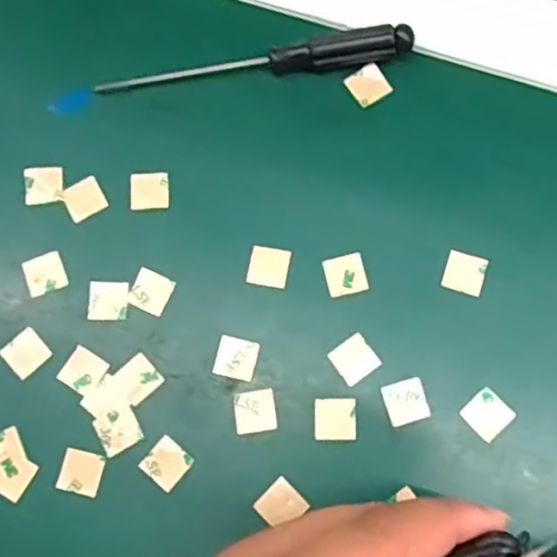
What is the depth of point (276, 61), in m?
0.283
